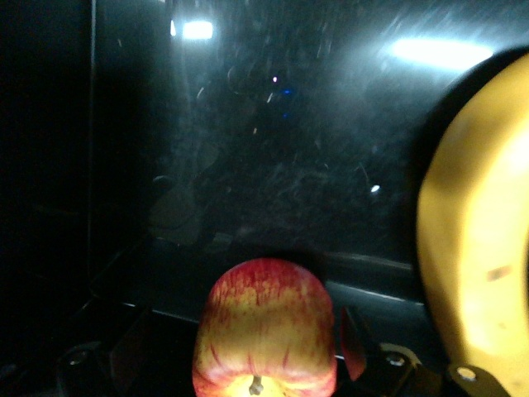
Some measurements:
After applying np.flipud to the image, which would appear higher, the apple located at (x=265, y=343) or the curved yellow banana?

The apple

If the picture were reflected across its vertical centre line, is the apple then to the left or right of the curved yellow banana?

Right

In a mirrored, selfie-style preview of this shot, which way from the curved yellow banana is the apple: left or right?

Right

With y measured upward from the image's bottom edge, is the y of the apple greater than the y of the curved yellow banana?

No

